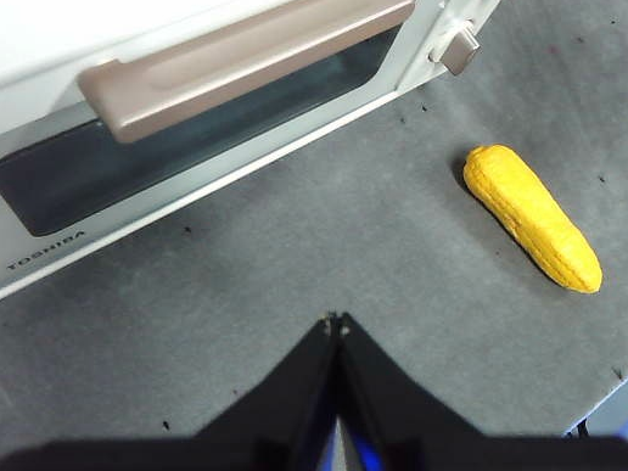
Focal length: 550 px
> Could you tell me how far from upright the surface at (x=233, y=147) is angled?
3°
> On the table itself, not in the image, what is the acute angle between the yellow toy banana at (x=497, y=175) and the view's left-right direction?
51°
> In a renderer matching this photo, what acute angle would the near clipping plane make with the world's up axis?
67°
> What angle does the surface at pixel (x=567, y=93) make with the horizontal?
0°
